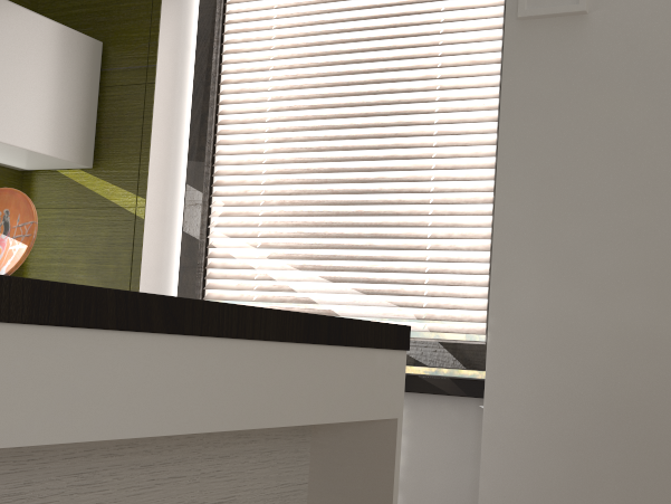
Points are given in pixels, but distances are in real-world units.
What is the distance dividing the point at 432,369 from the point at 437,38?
172 inches

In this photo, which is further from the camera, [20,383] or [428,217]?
[428,217]

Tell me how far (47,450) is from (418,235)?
1.72 meters

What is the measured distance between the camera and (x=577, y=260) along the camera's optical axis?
2457mm

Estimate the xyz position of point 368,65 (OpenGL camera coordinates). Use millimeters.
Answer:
(435, 2386, -12788)

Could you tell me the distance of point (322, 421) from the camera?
178 centimetres

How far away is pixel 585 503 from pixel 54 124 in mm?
2017

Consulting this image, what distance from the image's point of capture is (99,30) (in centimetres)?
347

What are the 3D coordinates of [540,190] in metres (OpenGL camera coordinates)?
(0.53, 0.16, -2.52)

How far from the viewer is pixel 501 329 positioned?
8.30ft

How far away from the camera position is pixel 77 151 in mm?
3328

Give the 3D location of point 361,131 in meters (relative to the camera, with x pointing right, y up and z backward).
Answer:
(0.33, 1.53, -12.68)

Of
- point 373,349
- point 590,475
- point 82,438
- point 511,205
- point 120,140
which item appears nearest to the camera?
point 82,438

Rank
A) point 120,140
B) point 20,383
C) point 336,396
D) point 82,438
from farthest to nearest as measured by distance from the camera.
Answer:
point 120,140, point 336,396, point 82,438, point 20,383

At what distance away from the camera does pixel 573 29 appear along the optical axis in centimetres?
254

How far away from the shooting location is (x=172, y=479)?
68.1 inches

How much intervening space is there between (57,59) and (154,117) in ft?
1.15

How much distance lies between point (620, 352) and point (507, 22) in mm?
916

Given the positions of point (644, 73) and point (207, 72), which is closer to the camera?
point (644, 73)

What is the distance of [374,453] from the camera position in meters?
2.07

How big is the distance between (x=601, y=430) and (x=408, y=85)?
10.9m

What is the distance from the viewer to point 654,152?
240cm

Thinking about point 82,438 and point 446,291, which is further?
point 446,291
